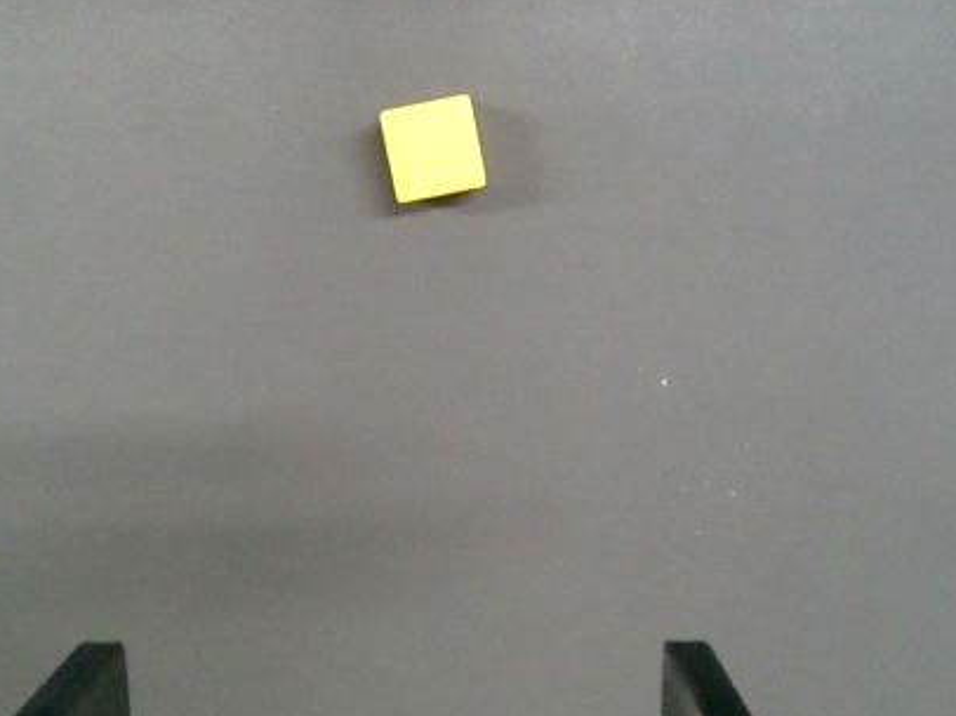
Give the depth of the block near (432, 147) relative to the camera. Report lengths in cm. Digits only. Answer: 49.1
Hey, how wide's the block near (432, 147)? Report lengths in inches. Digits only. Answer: 2.1
